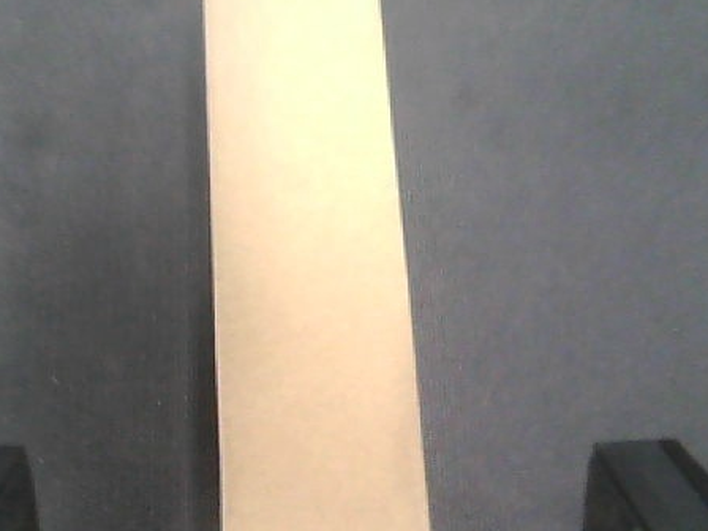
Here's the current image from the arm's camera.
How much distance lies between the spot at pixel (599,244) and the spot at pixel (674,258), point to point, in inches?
~1.4 inches
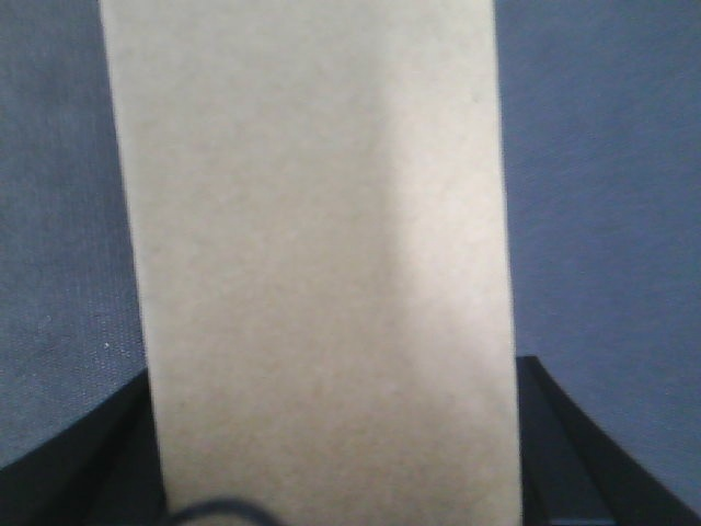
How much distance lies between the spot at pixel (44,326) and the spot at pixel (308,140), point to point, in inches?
~8.7 inches
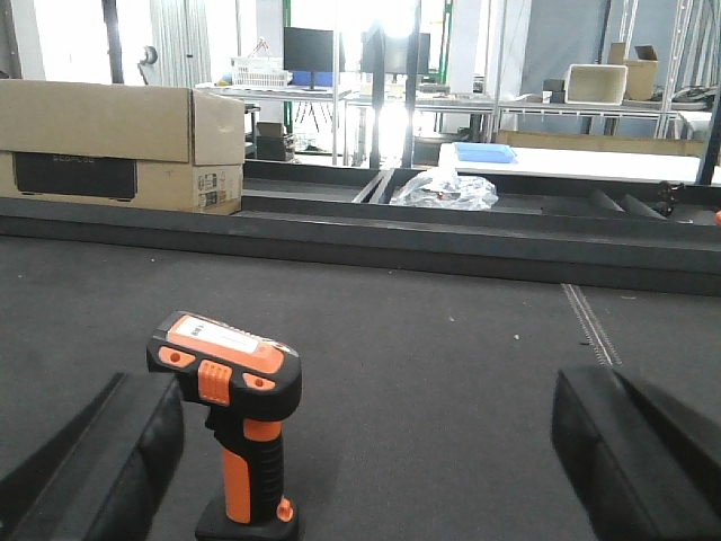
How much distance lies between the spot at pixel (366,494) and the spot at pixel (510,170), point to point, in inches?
~67.3 inches
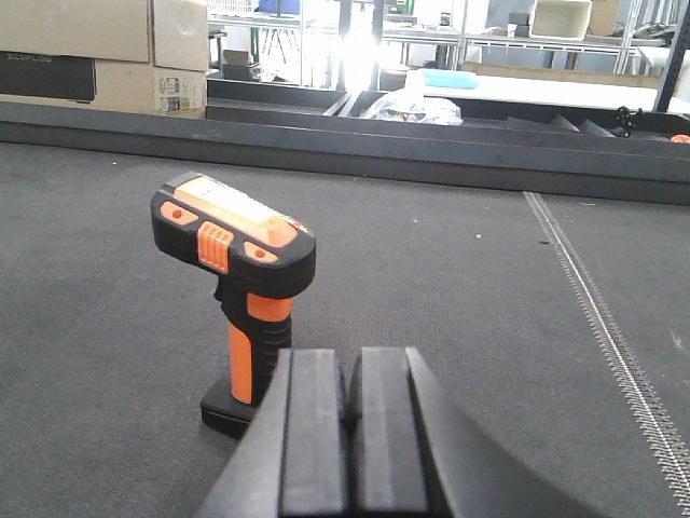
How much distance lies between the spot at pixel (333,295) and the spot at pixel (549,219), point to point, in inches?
~15.8 inches
